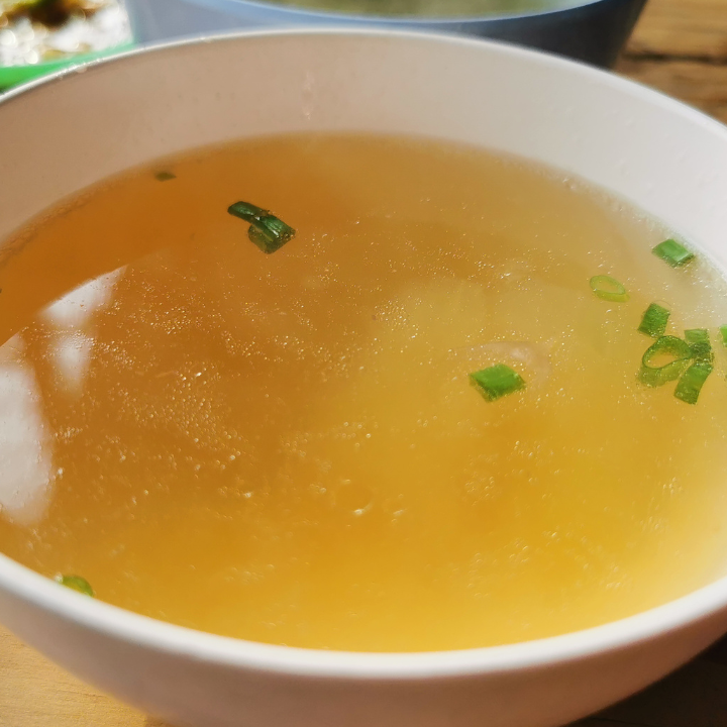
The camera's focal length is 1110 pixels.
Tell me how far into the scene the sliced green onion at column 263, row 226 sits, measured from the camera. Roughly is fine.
About 225 millimeters from the camera.

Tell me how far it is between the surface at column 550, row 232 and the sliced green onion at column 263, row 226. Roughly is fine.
They're about 59 millimeters apart.

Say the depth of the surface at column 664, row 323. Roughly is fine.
213 millimeters, roughly.

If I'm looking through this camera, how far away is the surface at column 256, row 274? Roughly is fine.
217 millimeters or so.

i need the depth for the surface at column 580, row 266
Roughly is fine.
Maybe 223 millimeters.

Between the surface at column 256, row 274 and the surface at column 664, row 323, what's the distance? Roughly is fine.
Approximately 79 millimeters.

